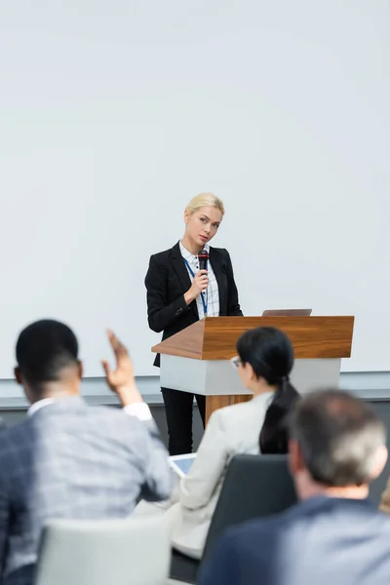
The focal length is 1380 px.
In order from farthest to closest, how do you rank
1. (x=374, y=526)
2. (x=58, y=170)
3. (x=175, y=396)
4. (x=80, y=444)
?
(x=58, y=170) → (x=175, y=396) → (x=80, y=444) → (x=374, y=526)

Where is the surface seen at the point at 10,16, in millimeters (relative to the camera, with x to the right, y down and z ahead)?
(-1146, -1715, 8564)

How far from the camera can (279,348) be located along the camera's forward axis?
164 inches

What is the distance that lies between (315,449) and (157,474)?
1063 millimetres

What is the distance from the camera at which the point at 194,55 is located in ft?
30.9

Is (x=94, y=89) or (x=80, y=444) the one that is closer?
(x=80, y=444)

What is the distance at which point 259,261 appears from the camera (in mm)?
9842

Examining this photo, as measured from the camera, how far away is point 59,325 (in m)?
3.26

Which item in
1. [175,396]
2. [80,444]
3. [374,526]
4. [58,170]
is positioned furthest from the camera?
[58,170]

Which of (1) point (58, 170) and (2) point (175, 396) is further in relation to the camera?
(1) point (58, 170)

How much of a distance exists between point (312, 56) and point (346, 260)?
1.52m

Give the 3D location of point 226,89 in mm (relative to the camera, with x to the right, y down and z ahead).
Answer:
(219, -1407, 9555)

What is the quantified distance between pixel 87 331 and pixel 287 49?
251cm

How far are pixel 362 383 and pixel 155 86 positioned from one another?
2784 mm

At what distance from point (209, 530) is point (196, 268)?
335 centimetres

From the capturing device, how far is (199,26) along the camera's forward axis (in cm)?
938

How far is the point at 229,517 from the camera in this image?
351cm

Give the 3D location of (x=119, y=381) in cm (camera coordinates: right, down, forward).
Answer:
(-18, 22, 337)

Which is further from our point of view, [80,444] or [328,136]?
[328,136]

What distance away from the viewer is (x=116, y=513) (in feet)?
9.79

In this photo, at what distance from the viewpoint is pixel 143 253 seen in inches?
367

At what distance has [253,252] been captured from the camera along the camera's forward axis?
9805 mm

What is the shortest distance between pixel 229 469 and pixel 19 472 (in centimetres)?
78
